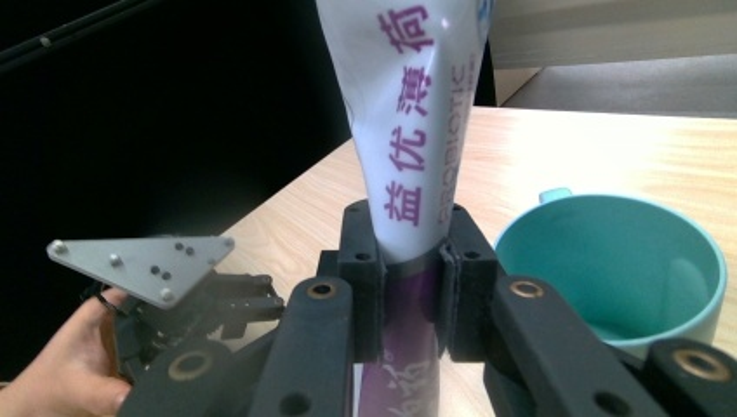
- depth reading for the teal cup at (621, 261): 0.199 metres.
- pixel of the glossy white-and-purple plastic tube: (416, 164)
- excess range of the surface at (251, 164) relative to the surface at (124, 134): 0.187 metres.
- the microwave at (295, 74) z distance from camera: Not found.
